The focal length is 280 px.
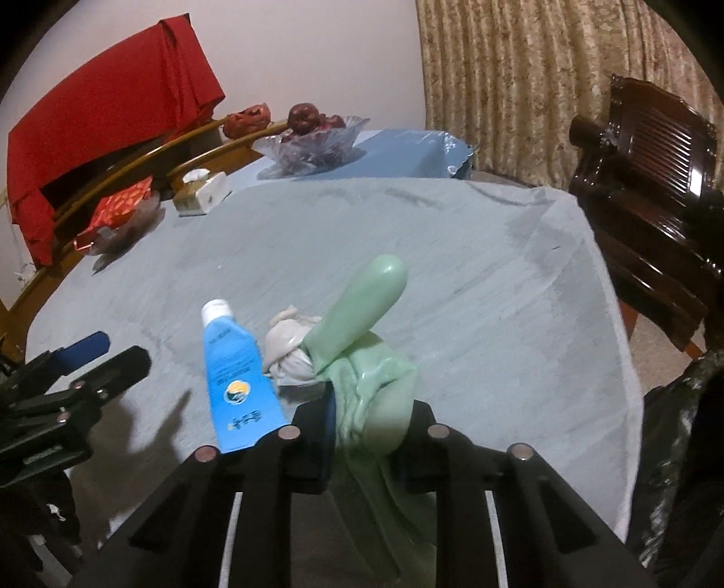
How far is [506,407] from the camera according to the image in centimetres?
13.6

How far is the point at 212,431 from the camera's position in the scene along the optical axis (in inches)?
5.92

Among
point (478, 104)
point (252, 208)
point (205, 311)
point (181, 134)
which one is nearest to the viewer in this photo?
point (205, 311)

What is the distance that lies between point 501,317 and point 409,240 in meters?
0.123

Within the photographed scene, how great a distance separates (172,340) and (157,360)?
0.98 inches

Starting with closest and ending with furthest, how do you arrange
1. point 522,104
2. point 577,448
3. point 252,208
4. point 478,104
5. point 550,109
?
point 577,448
point 252,208
point 550,109
point 522,104
point 478,104

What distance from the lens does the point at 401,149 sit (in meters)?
0.590

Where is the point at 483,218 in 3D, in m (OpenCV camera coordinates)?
(0.132, -0.099, 0.273)

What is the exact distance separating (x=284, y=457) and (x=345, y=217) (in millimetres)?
290

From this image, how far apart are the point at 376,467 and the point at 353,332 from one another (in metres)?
0.049

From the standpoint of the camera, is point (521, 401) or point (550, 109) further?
point (550, 109)

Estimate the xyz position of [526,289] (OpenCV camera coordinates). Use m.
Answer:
(0.130, -0.015, 0.194)

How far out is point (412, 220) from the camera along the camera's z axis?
11.31 inches

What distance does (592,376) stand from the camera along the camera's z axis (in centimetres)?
12.0

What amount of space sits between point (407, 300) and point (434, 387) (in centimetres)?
7.6

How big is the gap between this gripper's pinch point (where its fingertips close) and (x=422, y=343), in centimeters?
6.4

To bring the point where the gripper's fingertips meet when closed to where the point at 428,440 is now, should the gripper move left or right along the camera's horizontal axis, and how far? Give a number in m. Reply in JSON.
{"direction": "right", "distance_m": 0.018}

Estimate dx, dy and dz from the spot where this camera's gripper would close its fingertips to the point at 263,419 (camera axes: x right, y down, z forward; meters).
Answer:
(-0.060, 0.029, 0.019)

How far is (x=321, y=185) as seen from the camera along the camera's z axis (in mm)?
386

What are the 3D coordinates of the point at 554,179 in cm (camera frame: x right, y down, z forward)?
(133.2, -89.5, 143.9)

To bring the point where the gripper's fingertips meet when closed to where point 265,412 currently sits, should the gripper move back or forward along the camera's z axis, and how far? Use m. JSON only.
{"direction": "forward", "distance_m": 0.022}

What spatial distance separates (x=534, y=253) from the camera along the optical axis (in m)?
0.216

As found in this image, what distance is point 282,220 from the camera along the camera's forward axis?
351mm

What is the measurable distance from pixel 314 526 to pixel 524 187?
211.3 cm

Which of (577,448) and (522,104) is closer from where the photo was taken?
(577,448)

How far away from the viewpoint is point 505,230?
0.253m

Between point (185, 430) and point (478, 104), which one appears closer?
point (185, 430)
